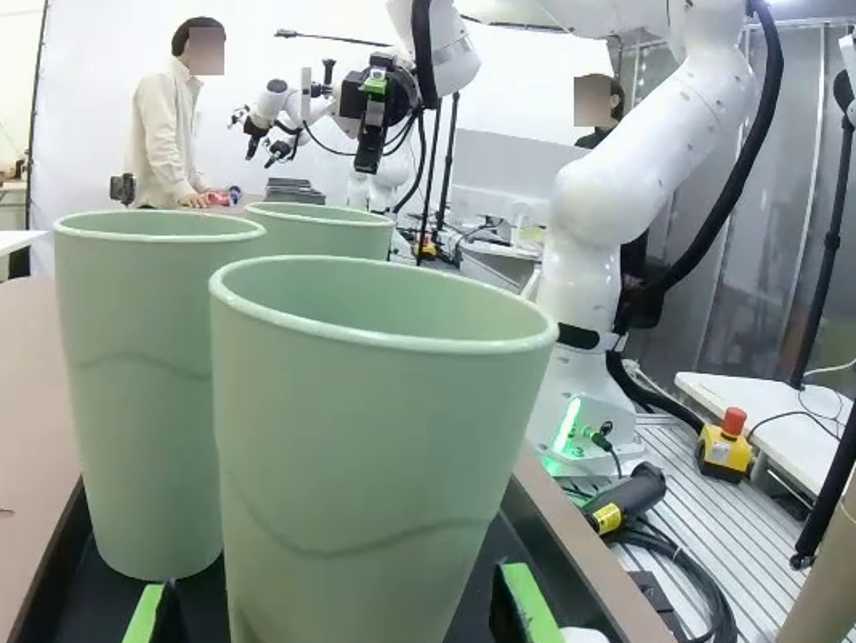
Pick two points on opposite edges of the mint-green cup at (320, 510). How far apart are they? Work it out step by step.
Real size ≈ 6.9 cm
Edge pixels: (223, 514), (498, 504)
Apparent size = √((498 - 223)² + (514 - 504)²) = 275 px
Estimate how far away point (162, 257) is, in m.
0.186
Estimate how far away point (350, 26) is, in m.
2.995
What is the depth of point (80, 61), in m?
2.497
